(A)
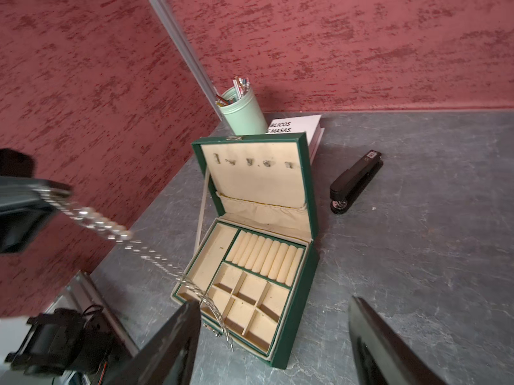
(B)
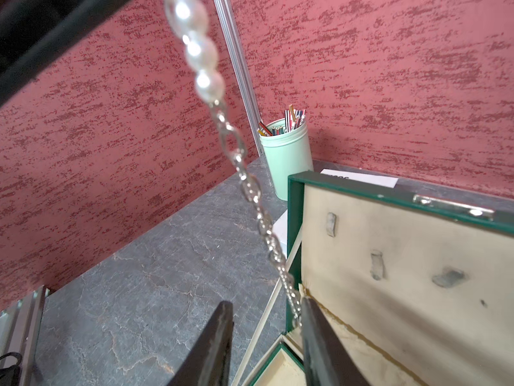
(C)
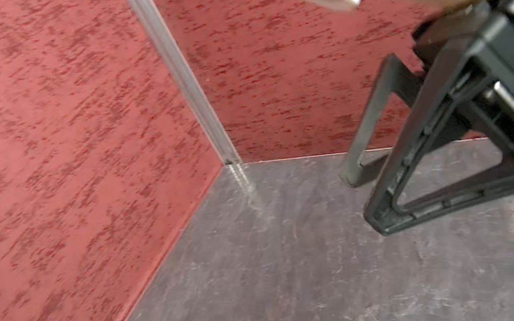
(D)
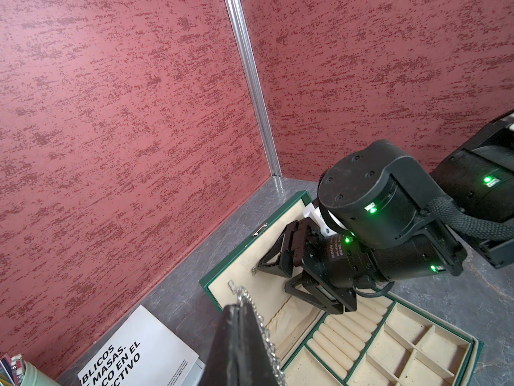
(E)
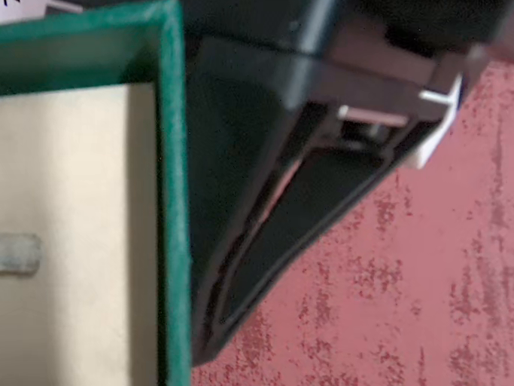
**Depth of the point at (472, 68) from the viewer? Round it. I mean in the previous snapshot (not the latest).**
49 cm

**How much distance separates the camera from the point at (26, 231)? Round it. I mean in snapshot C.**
55 cm

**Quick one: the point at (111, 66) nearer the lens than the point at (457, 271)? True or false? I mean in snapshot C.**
False

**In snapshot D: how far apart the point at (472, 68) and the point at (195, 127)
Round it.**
66 cm

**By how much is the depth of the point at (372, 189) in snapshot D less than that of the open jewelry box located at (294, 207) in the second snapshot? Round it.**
4 cm

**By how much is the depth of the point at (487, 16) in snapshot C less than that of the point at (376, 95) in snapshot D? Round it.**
48 cm

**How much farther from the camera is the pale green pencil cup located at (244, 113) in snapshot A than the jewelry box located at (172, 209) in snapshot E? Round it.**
51 cm

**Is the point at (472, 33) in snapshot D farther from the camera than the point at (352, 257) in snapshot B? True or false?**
True

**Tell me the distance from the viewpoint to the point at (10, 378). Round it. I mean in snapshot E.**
9 cm

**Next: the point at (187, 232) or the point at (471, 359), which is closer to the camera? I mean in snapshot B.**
The point at (471, 359)

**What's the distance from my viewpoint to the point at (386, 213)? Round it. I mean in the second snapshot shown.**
15 cm

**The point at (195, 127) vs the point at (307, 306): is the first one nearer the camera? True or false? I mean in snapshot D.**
False

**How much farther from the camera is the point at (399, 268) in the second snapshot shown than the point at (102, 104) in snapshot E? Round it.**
5 cm

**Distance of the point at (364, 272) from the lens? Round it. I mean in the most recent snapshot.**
41 cm

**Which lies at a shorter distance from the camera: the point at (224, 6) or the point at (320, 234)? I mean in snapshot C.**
The point at (320, 234)

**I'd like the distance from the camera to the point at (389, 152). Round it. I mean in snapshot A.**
46 cm

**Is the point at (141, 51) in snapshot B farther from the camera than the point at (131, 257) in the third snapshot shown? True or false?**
False

